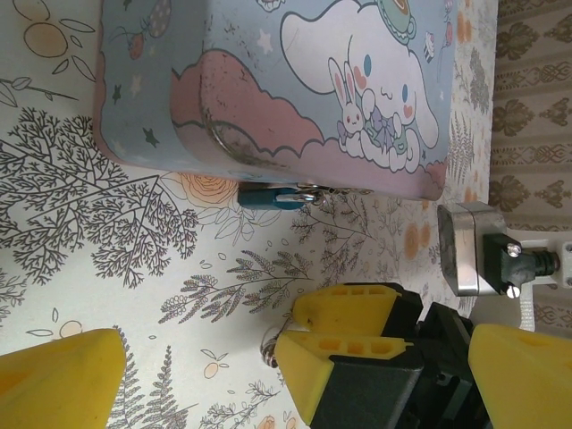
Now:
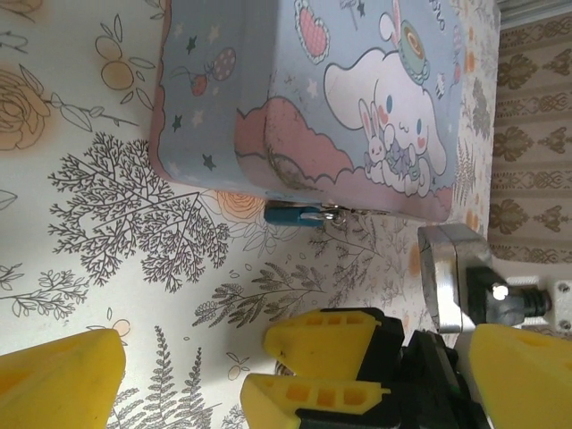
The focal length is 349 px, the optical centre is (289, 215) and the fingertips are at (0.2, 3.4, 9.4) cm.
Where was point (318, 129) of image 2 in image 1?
[275, 91]
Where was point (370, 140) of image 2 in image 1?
[344, 107]
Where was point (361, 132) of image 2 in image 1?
[332, 97]
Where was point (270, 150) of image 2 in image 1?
[208, 116]
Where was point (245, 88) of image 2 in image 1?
[179, 42]
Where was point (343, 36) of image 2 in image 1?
out of view
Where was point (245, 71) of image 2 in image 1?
[178, 20]
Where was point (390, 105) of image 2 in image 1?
[368, 66]
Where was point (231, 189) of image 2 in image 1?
[190, 169]
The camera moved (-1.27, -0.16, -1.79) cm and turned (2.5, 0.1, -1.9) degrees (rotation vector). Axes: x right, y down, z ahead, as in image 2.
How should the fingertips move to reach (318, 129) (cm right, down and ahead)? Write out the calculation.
Match in image 1: (275, 91)
Lens distortion: small
Without the rotation = (275, 91) rotated by (-2.5, -0.1, 1.9) degrees = (278, 107)
Parallax in x = 278 - 318 = -40 px
Pixels from centre = 278 - 289 = -11 px
Depth = (focal length × move right - pixels from centre × move ahead) / parallax = (349 × (-1.27) - (-11) × (-1.79)) / (-40) = (-443.23 - 19.69) / (-40) = -462.92 / (-40) = 11.6 cm
Right of the camera = (x - centre x) × depth / focal length = (318 - 289) × 11.6 / 349 = 1.0 cm
Down from the camera = (y - centre y) × depth / focal length = (129 - 215) × 11.6 / 349 = -2.9 cm
Offset = (right, down, depth) - fingertips = (1.0, -2.9, 11.6) - (0.2, 3.4, 9.4) = (0.8, -6.3, 2.2) cm
Is that point where the fingertips would close? no
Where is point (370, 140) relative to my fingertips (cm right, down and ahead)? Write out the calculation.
Match in image 1: (344, 107)
Lens distortion: small
Without the rotation = (344, 107) rotated by (-2.5, -0.1, 1.9) degrees = (346, 125)
Parallax in x = 346 - 370 = -24 px
Pixels from centre = 346 - 289 = 57 px
Depth = (focal length × move right - pixels from centre × move ahead) / parallax = (349 × (-1.27) - 57 × (-1.79)) / (-24) = (-443.23 - (-102.03)) / (-24) = -341.2 / (-24) = 14.2 cm
Right of the camera = (x - centre x) × depth / focal length = (370 - 289) × 14.2 / 349 = 3.3 cm
Down from the camera = (y - centre y) × depth / focal length = (140 - 215) × 14.2 / 349 = -3.1 cm
Offset = (right, down, depth) - fingertips = (3.3, -3.1, 14.2) - (0.2, 3.4, 9.4) = (3.1, -6.5, 4.8) cm
Is that point where the fingertips would close? no
